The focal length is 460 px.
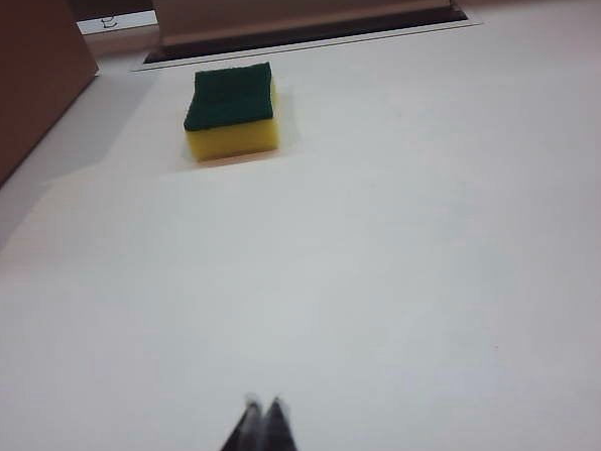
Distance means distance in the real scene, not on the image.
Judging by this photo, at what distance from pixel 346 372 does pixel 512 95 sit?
285mm

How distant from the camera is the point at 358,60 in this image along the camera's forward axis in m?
0.471

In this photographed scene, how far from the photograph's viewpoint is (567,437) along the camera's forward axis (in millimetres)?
178

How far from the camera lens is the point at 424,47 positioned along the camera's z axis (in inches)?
18.51

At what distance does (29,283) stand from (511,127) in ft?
1.142

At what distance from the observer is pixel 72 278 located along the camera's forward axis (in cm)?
28.8

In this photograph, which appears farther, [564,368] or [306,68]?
[306,68]

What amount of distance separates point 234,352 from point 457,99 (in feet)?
0.928

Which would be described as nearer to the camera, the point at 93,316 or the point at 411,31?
the point at 93,316

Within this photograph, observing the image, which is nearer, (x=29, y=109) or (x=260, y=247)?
(x=260, y=247)

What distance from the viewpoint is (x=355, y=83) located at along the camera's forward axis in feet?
1.424

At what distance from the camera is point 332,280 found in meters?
0.256

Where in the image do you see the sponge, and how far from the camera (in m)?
[232, 111], 0.363 m

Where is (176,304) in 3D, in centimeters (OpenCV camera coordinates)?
(-6.9, 4.4, 26.0)

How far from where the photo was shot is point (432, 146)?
33.8 centimetres

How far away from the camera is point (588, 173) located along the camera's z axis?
29.3 cm

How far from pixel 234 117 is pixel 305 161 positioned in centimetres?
6.4

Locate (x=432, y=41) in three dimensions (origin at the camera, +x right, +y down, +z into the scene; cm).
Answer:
(13.8, -19.2, 48.1)
